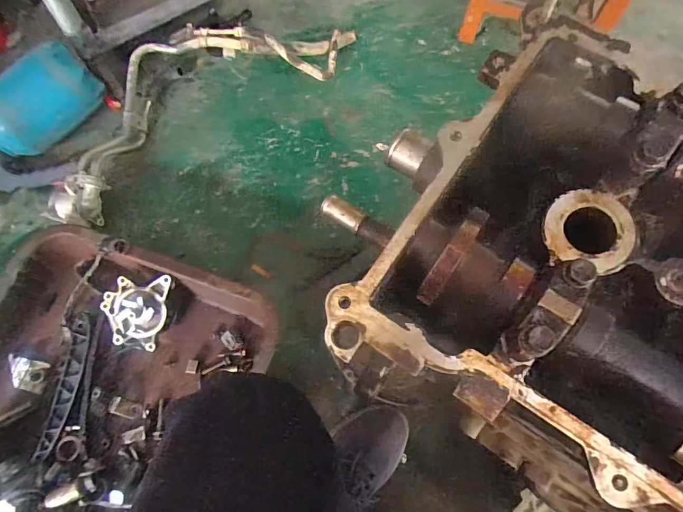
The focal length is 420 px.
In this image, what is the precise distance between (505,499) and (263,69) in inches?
37.45

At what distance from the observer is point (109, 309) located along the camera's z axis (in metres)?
0.638

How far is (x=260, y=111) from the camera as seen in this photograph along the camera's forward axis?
2.991 ft

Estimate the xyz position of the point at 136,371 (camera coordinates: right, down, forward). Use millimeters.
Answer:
(-324, 182, 660)

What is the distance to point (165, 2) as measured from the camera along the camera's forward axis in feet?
3.110

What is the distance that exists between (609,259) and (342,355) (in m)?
0.135

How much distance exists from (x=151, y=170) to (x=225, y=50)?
27.9 centimetres

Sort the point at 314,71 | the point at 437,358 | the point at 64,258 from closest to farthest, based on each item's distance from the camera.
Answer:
the point at 437,358 → the point at 64,258 → the point at 314,71

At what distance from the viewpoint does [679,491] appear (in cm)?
17.0

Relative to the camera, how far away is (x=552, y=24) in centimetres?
23.6

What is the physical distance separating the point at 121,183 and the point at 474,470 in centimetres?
77.9

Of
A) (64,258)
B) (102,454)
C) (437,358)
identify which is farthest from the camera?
(64,258)

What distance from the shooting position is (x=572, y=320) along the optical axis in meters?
0.166

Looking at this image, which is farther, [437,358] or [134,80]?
[134,80]

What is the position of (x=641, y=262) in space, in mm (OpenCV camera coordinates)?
(140, 3, 195)

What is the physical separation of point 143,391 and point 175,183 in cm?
38.5

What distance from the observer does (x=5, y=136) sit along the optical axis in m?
0.768

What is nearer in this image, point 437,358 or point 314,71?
point 437,358

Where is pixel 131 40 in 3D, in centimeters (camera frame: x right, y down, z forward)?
(-45.1, -46.3, 89.8)

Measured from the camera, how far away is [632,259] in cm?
19.7

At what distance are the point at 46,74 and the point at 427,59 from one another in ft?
2.603

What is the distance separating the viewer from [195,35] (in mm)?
843

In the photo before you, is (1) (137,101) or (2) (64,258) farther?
(1) (137,101)
